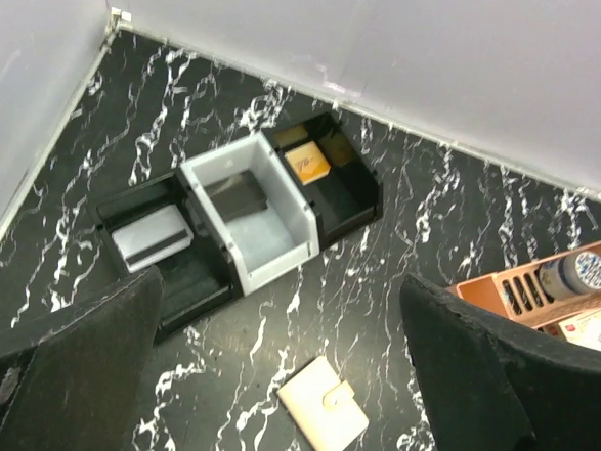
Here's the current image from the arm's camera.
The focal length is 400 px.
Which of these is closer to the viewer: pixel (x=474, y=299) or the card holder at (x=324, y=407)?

the card holder at (x=324, y=407)

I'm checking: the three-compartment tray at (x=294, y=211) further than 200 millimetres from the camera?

yes

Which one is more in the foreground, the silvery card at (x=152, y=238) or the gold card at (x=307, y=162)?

the silvery card

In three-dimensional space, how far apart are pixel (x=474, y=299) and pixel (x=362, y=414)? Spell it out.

two hundred twenty-six millimetres

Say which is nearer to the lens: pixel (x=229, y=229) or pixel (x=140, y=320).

pixel (x=140, y=320)

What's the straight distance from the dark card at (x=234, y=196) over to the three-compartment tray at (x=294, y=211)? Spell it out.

ninety-nine millimetres

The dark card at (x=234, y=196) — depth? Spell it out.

five hundred eighty-four millimetres

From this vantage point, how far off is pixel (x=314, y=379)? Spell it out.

five hundred eleven millimetres

